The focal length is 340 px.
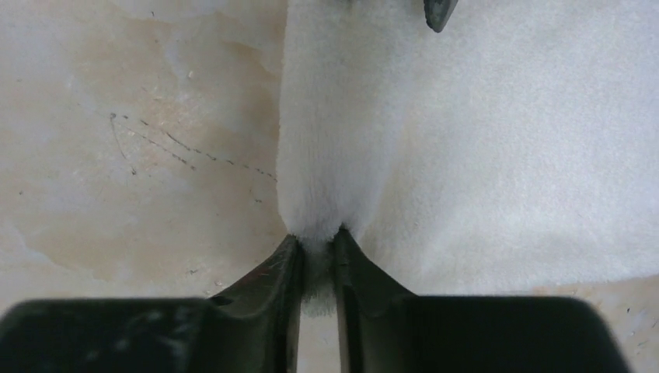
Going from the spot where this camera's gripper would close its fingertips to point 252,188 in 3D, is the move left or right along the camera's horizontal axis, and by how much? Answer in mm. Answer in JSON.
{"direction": "left", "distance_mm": 29}

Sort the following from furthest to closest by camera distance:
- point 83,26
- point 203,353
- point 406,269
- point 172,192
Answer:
point 406,269
point 172,192
point 83,26
point 203,353

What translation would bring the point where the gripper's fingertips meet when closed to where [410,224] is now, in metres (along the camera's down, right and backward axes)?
(-0.005, 0.040, -0.001)

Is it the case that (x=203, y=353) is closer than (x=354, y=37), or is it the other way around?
(x=203, y=353)

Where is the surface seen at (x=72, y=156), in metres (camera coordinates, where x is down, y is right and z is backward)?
(-0.012, -0.093, -0.120)

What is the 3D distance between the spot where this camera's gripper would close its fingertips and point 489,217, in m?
0.08

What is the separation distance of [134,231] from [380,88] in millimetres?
113

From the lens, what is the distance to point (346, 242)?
123 mm

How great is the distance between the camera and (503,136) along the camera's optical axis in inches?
5.77

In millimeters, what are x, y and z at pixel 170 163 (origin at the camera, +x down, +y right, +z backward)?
(-10, -62, -130)

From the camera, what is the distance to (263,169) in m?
0.14

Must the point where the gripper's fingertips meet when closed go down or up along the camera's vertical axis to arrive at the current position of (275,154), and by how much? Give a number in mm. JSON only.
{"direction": "up", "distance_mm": 35}

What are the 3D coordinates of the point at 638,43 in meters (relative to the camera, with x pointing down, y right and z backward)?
(-0.064, 0.137, -0.147)

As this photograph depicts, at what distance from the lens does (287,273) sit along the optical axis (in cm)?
9.3

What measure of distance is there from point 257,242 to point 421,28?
0.11 meters

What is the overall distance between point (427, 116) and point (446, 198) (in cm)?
3.8

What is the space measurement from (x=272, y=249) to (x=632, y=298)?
261 millimetres

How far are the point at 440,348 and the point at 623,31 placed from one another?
18.3 cm

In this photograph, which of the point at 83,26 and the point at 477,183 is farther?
the point at 477,183

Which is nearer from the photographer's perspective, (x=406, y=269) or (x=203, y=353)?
(x=203, y=353)

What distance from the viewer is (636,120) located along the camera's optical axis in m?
0.16

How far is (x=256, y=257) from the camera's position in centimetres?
15.1

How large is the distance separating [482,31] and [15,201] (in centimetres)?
18.6

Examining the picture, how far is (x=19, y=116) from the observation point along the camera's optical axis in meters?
0.11

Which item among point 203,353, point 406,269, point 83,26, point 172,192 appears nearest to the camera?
point 203,353

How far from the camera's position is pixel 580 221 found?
16.9 cm

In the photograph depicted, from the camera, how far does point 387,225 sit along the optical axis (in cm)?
14.9
